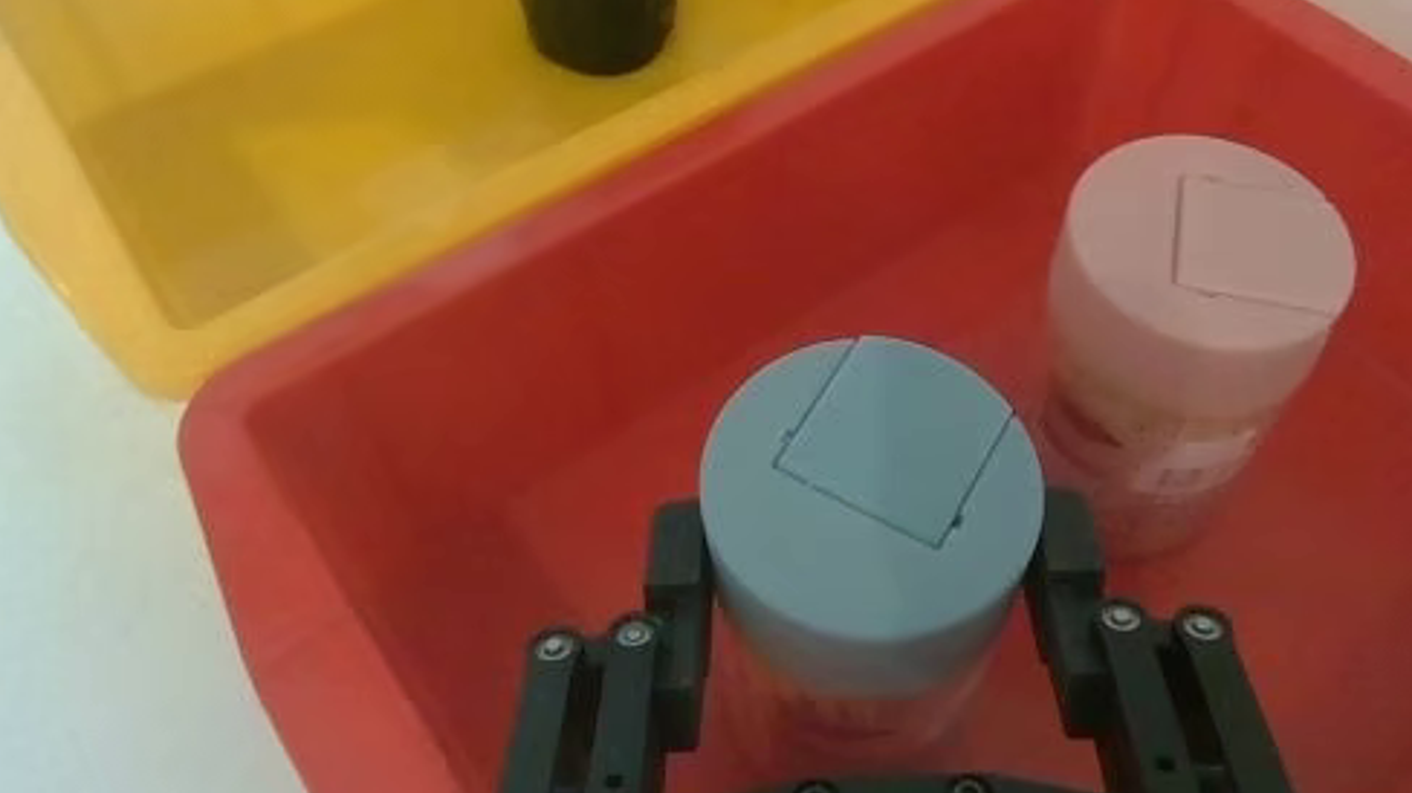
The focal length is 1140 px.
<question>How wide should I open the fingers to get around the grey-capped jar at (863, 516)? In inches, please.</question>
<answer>1.7 inches.</answer>
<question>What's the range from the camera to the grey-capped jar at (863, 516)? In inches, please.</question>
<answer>5.8 inches.</answer>
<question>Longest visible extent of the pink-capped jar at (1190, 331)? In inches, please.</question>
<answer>2.4 inches.</answer>
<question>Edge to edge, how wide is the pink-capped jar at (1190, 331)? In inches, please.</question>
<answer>1.7 inches.</answer>
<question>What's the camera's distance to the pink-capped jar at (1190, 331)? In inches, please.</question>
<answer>6.5 inches.</answer>
